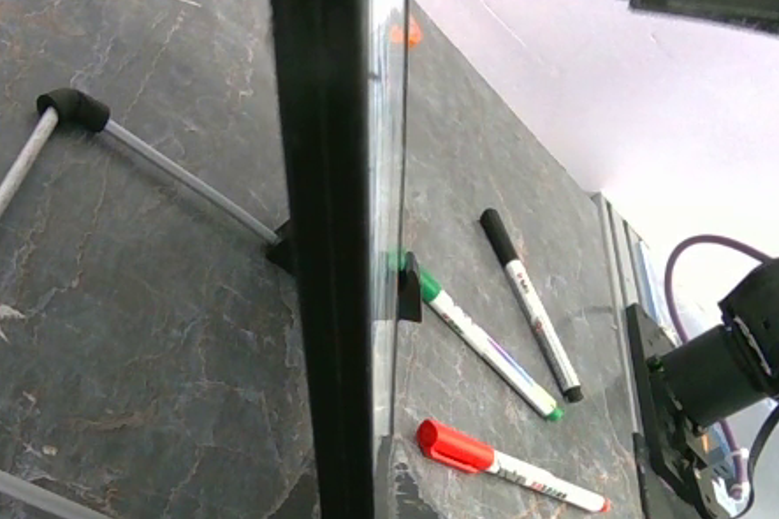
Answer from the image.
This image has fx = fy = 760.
Q: camera to the marker at x=491, y=220 distance pls
In centimeters, please. Digits only.
A: 50.4
Q: If the gripper were to line up with the marker at x=491, y=220, would it shift left or right?
A: right
